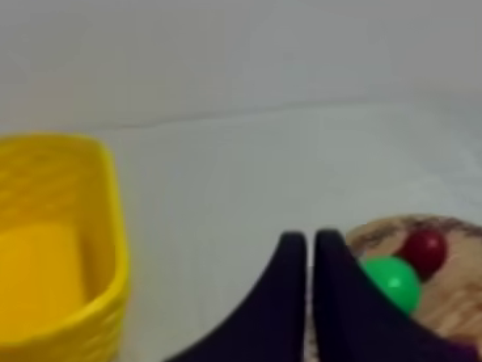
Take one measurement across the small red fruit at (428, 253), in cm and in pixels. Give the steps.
Physical size ≈ 4.9 cm
Opposite edges: (409, 235), (441, 266)
Size in the image = √((441 - 409)² + (266 - 235)²) = 45 px
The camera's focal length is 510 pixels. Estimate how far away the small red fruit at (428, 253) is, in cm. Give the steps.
Distance from the camera = focal length · physical size / size in the image = 510 · 4.9 / 45 = 55.5 cm
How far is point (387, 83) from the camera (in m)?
0.841
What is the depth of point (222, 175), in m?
0.647
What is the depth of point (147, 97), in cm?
68.6
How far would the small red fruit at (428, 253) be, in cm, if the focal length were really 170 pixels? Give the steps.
Distance from the camera = focal length · physical size / size in the image = 170 · 4.9 / 45 = 18.5 cm
